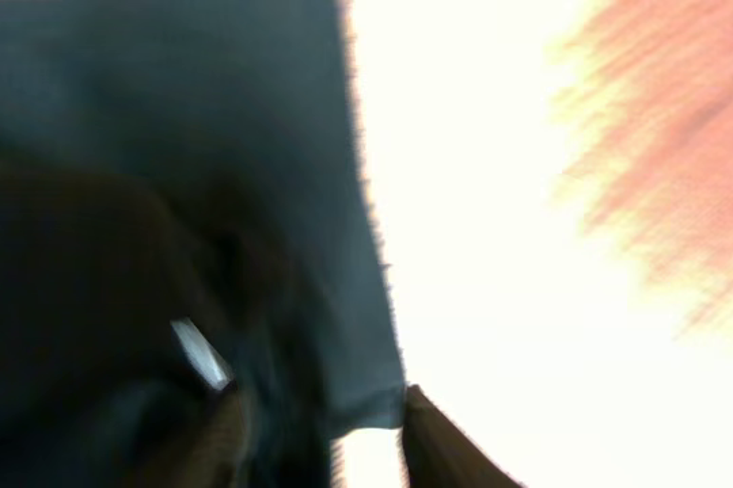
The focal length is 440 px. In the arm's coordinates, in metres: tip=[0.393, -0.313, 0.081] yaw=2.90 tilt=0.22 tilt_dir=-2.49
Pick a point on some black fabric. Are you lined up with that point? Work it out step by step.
Black fabric: pixel (174, 92)
Going straight down, the gripper lands at: (294, 281)
Error right in the image ≈ -0.039 m
Error up in the image ≈ 0.067 m
Image right, in the arm's axes = (cos(yaw), sin(yaw)) = (cos(2.90), sin(2.90)) = (-0.971, 0.239)
Image up, in the arm's axes = (-sin(yaw), cos(yaw)) = (-0.239, -0.971)
Move = error right · image right + error up · image up = -0.039 · (-0.971, 0.239) + 0.067 · (-0.239, -0.971) = (0.022, -0.074) m
New position = tip + move = (0.393, -0.313) + (0.022, -0.074) = (0.415, -0.387) m
Length of the move = √(0.022² + (-0.074)²) = 0.077 m
Lined up (within 0.02 m)? 0.077 ≥ 0.02, so no
